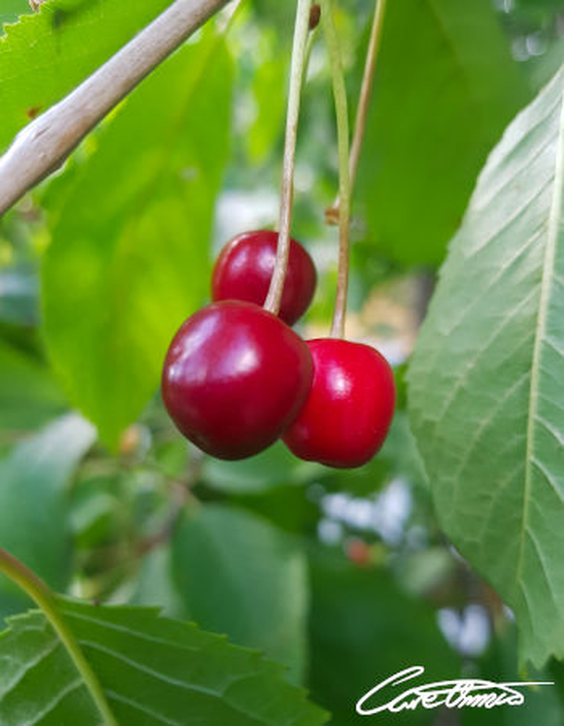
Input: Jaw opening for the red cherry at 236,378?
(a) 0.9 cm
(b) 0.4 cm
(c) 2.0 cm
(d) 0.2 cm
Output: (c)
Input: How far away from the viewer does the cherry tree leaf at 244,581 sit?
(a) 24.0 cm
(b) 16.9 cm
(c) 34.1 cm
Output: (c)
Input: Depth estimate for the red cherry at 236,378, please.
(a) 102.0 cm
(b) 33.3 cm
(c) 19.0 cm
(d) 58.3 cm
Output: (c)
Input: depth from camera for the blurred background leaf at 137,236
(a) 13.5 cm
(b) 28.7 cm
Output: (b)
